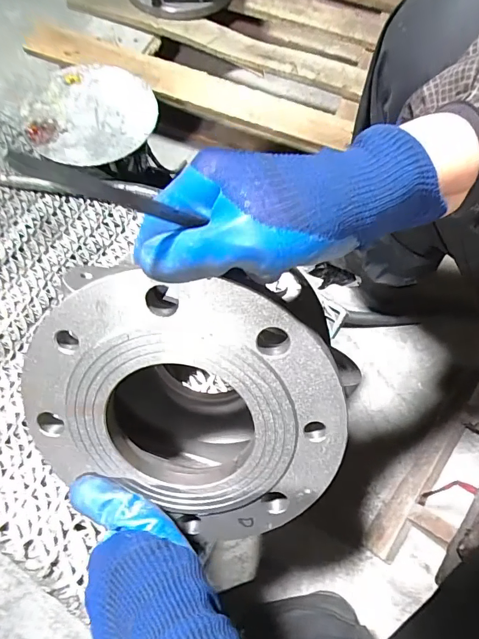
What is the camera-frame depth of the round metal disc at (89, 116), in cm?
51.4
